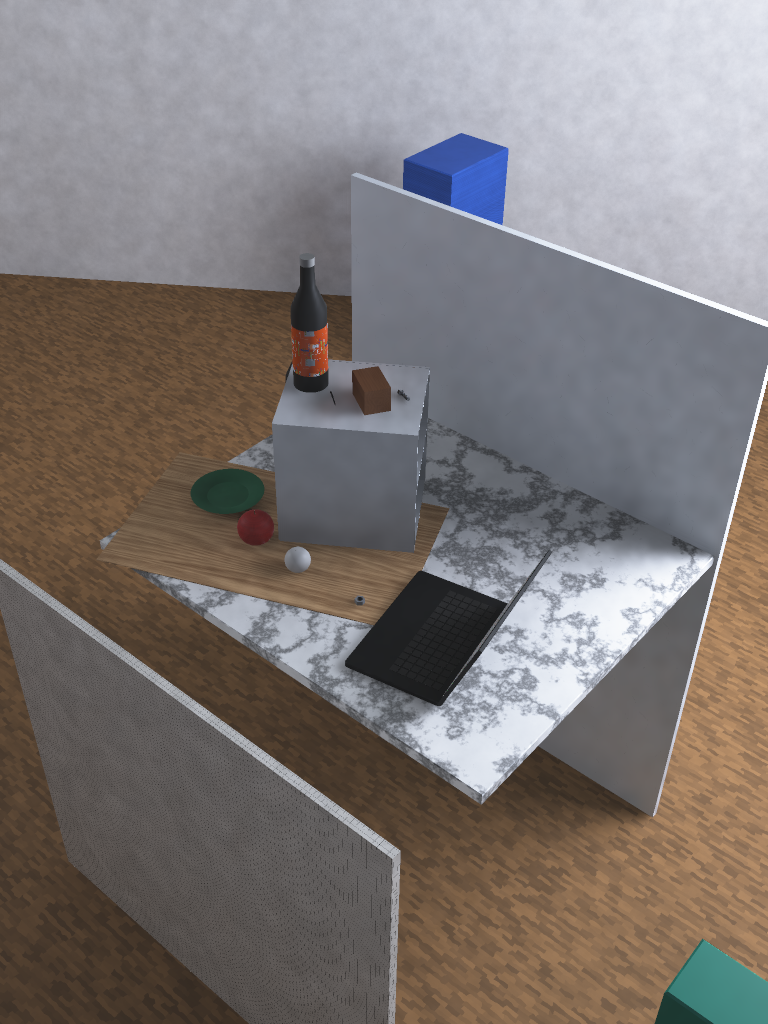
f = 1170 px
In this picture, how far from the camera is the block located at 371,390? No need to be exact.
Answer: 2.4 metres.
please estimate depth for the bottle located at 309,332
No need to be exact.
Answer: 2.4 metres.
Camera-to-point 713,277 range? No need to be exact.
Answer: 5.2 metres.
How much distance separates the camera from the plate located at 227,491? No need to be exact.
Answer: 2.8 metres.
